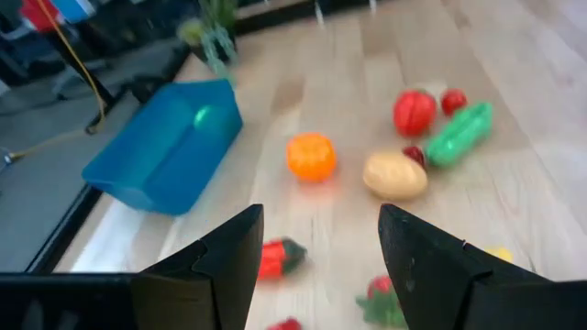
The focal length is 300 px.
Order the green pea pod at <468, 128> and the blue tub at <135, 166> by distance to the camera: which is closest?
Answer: The green pea pod sits closer.
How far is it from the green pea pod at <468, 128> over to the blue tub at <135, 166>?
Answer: Straight line: 40 centimetres.
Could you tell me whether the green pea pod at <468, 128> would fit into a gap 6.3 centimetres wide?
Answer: yes
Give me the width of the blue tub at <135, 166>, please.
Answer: Maybe 19 centimetres.
